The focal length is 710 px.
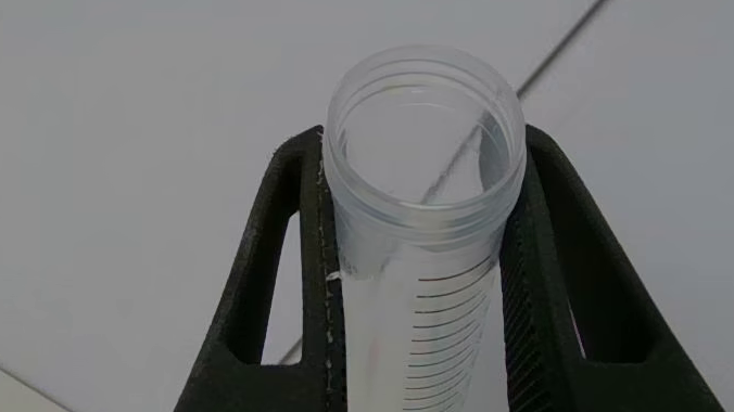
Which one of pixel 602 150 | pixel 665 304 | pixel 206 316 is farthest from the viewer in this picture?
pixel 206 316

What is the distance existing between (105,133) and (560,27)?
0.200 metres

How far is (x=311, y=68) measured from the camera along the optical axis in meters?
0.287

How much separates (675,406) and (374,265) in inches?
2.68

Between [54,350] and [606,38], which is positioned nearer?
[606,38]

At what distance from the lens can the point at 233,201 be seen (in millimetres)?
321

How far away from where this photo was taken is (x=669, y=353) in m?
0.109

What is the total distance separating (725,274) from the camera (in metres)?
0.304

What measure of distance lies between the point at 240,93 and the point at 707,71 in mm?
184

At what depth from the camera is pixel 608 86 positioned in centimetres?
27.4

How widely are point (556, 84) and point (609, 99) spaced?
0.071 feet

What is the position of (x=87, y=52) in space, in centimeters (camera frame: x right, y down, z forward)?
(-12.0, -6.6, 29.8)

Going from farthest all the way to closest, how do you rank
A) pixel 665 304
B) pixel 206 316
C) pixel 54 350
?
pixel 54 350 > pixel 206 316 > pixel 665 304

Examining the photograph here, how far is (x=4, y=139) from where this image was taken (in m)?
0.325

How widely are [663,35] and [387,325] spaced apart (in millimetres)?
168

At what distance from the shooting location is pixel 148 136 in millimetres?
313

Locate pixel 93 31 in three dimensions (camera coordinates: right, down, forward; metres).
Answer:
(-0.115, -0.074, 0.293)

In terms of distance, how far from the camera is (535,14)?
0.264 meters

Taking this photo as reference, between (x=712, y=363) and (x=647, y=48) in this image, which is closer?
(x=647, y=48)

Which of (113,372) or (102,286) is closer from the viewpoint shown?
(102,286)

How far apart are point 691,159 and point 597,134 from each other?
0.124 ft

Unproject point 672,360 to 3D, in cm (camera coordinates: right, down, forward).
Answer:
(4.6, 2.3, 10.8)

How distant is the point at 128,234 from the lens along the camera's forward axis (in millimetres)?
340
